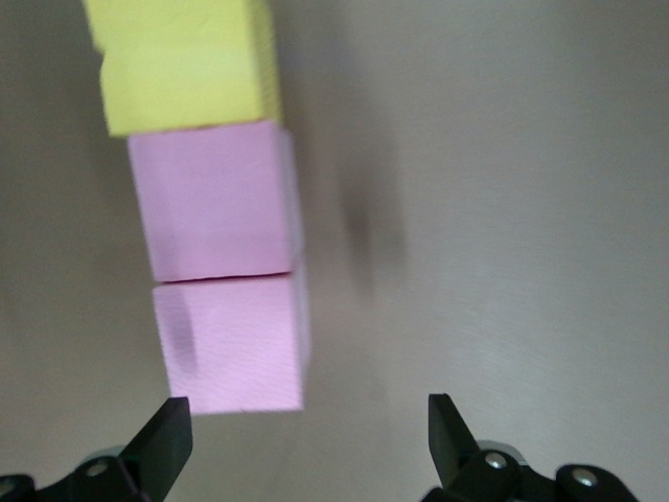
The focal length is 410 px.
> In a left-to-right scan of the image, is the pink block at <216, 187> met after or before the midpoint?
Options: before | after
before
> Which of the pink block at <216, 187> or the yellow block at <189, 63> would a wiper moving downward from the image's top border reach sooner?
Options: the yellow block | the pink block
the yellow block
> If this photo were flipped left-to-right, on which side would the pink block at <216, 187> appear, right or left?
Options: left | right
right
